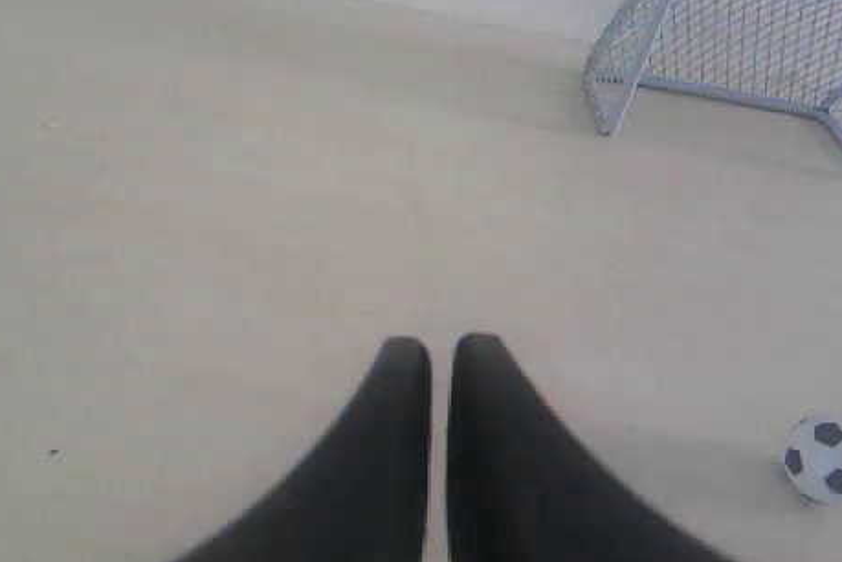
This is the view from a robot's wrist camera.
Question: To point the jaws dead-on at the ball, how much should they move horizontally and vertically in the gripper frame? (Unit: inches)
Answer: Right by 5.7 in, then down by 5.4 in.

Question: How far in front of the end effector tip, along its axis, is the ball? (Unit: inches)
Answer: 7.4 in.

